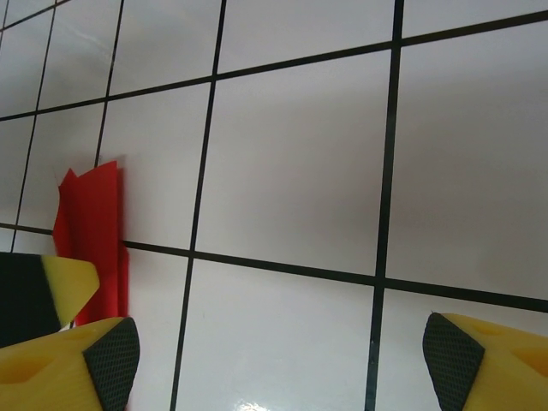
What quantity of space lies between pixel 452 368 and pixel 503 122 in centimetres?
8.9

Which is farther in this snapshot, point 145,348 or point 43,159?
point 43,159

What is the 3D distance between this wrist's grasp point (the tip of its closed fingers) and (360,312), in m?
0.05

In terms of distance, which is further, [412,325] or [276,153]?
[276,153]

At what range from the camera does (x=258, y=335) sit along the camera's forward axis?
0.515 ft

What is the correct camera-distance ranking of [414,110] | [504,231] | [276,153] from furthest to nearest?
[276,153] → [414,110] → [504,231]

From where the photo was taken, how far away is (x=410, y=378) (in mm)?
124

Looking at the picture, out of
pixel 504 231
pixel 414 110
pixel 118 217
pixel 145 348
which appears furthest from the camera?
pixel 118 217

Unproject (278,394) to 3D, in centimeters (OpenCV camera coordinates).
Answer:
(0.2, 8.2, 14.8)

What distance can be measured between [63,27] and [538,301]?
37.1 cm

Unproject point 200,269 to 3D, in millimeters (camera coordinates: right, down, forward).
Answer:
(-39, 32, 179)

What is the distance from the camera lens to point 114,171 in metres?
0.22

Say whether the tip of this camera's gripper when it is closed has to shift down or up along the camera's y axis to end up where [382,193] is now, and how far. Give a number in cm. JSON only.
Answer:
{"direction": "up", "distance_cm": 4.1}

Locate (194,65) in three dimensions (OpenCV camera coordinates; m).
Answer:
(-0.047, -0.086, 0.202)

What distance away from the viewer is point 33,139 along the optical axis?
28.8 centimetres

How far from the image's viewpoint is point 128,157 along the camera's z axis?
0.22 meters

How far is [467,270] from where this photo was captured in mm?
119

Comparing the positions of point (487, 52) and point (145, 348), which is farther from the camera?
point (145, 348)

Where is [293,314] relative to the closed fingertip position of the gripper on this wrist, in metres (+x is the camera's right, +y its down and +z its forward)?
(0.007, 0.012, 0.057)

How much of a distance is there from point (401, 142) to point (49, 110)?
0.950ft

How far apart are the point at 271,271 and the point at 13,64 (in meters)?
0.35

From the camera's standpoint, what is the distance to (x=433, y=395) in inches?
4.70

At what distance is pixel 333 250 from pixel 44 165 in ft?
0.83

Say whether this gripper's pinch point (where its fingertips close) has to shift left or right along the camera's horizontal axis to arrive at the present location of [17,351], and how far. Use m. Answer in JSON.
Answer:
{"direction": "left", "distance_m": 0.057}

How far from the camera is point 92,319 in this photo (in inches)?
8.42

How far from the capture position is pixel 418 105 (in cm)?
13.5

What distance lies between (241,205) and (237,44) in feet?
0.30
